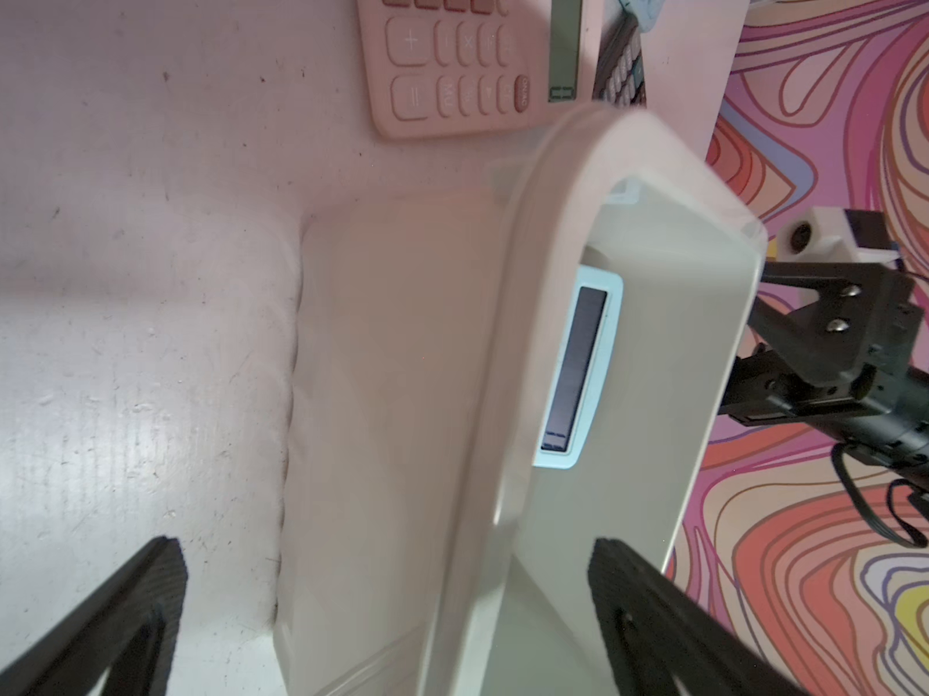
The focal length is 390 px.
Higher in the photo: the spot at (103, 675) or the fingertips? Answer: The fingertips.
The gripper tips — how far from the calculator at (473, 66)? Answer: 21.8 centimeters.
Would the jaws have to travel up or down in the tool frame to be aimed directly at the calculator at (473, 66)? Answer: Up.
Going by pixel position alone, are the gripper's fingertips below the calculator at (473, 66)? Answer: Yes.
